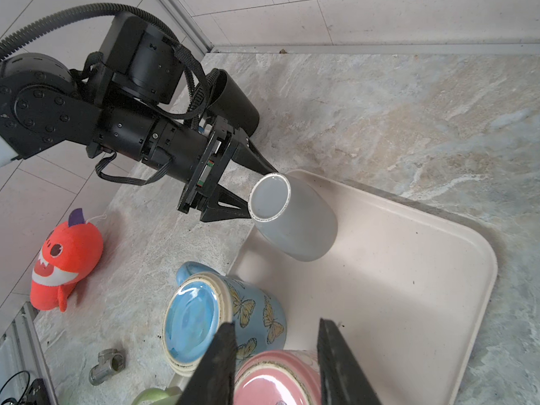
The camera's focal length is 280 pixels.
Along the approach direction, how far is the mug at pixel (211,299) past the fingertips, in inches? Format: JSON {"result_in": 4.8}
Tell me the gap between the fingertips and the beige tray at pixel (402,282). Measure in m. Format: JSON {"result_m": 0.241}
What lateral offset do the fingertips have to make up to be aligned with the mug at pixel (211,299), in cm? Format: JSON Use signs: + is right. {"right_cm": -5.7}
